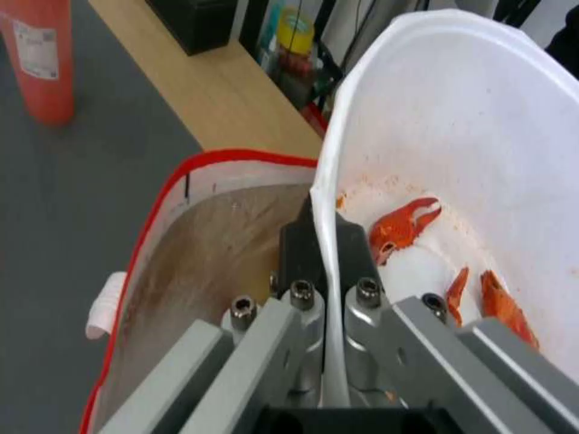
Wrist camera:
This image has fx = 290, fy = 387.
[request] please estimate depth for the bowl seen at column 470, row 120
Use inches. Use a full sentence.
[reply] The depth of the bowl seen at column 470, row 120 is 7.3 inches.
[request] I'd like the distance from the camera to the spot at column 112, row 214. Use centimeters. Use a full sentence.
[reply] The spot at column 112, row 214 appears at a camera distance of 42.1 centimeters.
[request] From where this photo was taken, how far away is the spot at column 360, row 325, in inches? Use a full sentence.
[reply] The spot at column 360, row 325 lies at roughly 3.5 inches from the camera.
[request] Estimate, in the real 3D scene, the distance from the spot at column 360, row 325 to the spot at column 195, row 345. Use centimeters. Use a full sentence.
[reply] distance from the spot at column 360, row 325 to the spot at column 195, row 345 is roughly 4.7 centimeters
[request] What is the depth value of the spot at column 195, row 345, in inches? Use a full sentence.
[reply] From the lens, the spot at column 195, row 345 is about 2.9 inches away.
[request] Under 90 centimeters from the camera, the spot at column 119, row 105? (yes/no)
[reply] yes
